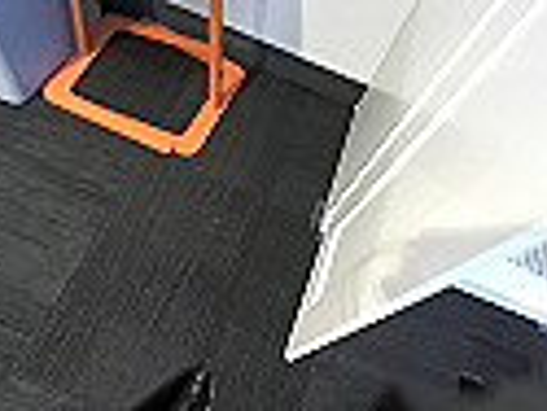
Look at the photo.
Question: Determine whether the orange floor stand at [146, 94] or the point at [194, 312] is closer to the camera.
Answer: point at [194, 312]

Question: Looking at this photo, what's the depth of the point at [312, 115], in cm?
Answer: 134.3

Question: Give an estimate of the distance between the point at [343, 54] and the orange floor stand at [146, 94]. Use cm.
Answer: 63.6

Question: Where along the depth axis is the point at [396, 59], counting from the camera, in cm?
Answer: 108.6

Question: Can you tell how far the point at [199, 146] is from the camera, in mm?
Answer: 1159

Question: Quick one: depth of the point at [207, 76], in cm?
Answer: 129.6

